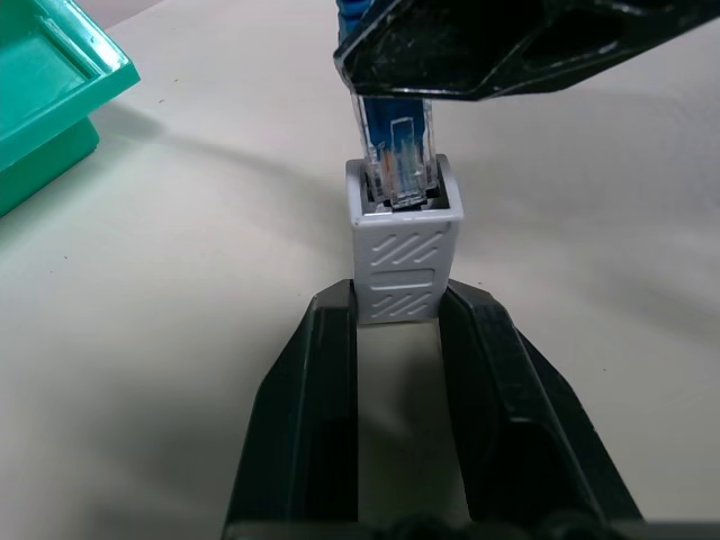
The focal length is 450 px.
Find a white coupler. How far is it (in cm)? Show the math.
Position in the image: (402, 253)
Opposite edges: (353, 242), (457, 235)
Size in pixels = sqrt((457 - 353)^2 + (242 - 235)^2) = 104 px
True size: about 1.9 cm
Depth = focal length * true size / size in pixels = 450 * 1.9 / 104 = 8.2 cm
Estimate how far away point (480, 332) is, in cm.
7.4
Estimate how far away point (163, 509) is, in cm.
8.6
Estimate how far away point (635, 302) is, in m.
0.104
